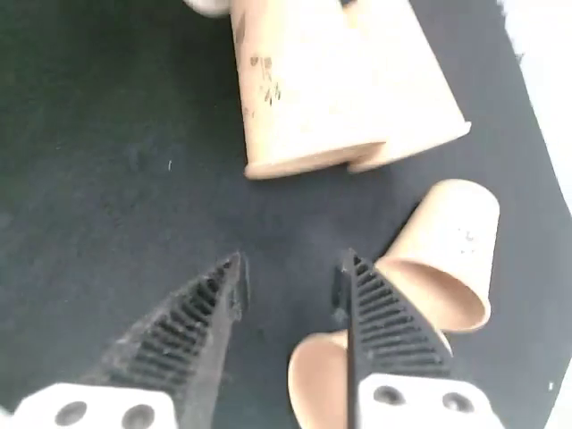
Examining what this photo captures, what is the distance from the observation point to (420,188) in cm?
30.9

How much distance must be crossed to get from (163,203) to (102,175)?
0.099 feet

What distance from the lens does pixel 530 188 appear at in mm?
406

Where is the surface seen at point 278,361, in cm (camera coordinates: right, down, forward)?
(-0.1, 8.8, 23.4)

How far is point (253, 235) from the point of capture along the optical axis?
22.7 cm

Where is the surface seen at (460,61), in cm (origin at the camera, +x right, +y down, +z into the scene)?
(15.1, -12.5, 34.3)

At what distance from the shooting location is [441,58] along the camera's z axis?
32.8 cm

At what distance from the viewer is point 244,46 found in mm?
198

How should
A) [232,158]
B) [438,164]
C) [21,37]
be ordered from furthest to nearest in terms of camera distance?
[438,164] → [232,158] → [21,37]

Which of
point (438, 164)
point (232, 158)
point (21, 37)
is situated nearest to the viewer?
point (21, 37)

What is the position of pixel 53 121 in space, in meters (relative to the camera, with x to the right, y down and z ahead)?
(-0.097, -0.038, 0.174)

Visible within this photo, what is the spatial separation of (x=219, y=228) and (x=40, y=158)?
8.7 centimetres

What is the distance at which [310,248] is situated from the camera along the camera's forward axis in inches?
9.77

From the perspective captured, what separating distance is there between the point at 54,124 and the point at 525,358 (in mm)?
440

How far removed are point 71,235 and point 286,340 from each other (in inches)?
5.10

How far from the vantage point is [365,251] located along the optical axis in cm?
27.3

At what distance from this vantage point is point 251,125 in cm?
20.1

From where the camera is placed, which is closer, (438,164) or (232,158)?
(232,158)

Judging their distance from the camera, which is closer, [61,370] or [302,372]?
[61,370]

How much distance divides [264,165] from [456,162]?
20.6 centimetres

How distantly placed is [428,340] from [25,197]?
0.531 feet

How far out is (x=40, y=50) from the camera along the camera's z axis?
17.3 cm
